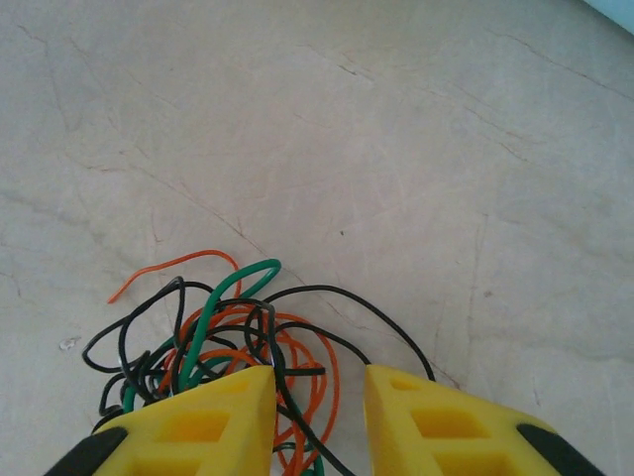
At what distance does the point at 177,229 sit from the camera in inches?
6.50

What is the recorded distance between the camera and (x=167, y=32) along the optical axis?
0.620 feet

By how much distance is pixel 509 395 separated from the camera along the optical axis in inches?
4.78

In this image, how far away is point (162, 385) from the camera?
12.8 centimetres

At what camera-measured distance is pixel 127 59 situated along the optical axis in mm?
192

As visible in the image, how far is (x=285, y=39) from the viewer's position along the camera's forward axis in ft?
0.559

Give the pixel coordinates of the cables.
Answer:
[233, 342]

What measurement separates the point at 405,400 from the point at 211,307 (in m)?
0.069

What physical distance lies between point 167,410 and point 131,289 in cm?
10.8

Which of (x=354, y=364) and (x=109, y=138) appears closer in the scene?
(x=354, y=364)

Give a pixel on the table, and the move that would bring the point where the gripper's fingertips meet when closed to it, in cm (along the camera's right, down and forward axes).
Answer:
(416,149), offset (3.7, -6.9, 5.2)

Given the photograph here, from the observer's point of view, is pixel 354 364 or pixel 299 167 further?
pixel 299 167

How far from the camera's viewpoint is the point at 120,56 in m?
0.194

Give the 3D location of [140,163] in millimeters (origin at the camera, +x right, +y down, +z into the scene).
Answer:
(-79, -35, 177)

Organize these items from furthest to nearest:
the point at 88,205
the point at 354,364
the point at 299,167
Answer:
the point at 88,205, the point at 299,167, the point at 354,364

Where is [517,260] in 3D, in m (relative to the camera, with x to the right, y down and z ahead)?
(0.068, 0.007, 0.129)

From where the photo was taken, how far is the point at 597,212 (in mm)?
125

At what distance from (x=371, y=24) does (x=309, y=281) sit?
0.109 meters
